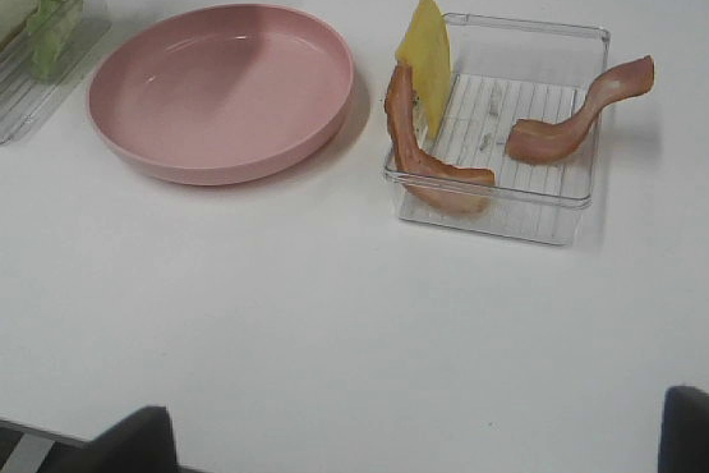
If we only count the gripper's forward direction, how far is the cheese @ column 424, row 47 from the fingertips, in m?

The cheese @ column 424, row 47 lies ahead of the gripper tips, along the gripper axis, by 0.377 metres.

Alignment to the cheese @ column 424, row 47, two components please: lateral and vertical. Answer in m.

To face the cheese @ column 424, row 47 head-on, the hand should translate 0.019 metres right and 0.060 metres up.

